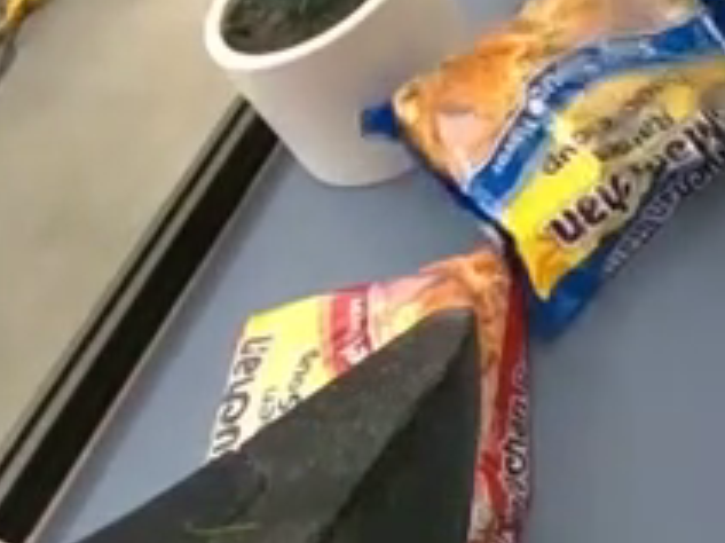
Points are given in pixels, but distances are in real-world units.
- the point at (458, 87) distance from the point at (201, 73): 1.90 m
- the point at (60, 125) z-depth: 2.41 m
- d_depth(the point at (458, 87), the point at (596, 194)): 0.06 m
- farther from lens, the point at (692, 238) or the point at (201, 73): the point at (201, 73)
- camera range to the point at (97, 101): 2.40 m
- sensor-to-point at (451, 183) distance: 0.41 m
